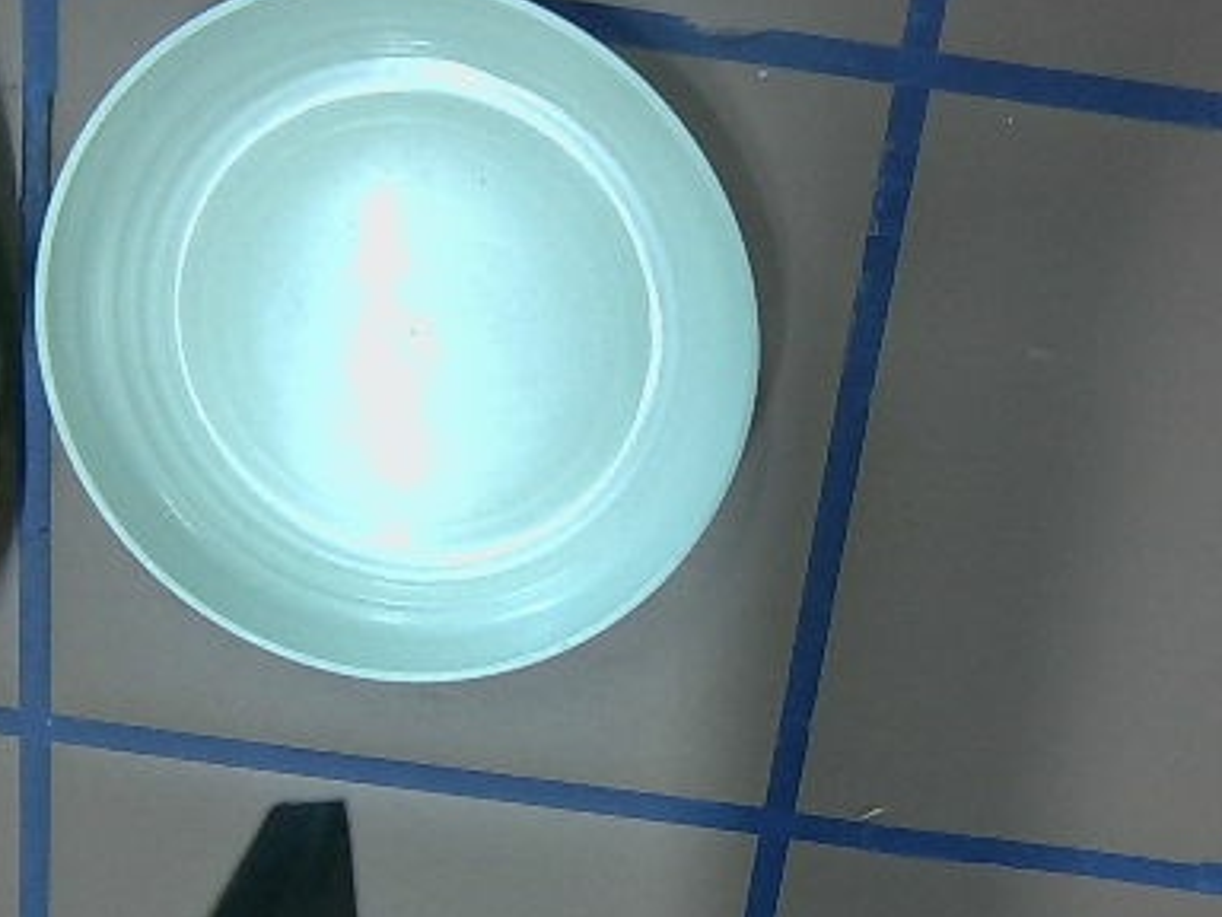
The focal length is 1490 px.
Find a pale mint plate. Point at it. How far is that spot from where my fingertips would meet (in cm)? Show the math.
Where the fingertips would meet: pixel (796, 828), depth ≈ 15.9 cm
Pale mint plate: pixel (393, 319), depth ≈ 42.0 cm
Ahead = object depth − fingertip depth = 42.0 − 15.9 = 26.1 cm
Right of the fingertips ≈ -9.5 cm
Down from the fingertips ≈ -8.0 cm
Total distance = √(ahead² + right² + down²) = √(26.1² + (-9.5)² + (-8.0)²) = 28.9 cm
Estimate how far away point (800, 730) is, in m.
0.465
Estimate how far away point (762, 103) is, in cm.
40.7
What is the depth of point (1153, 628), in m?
0.452
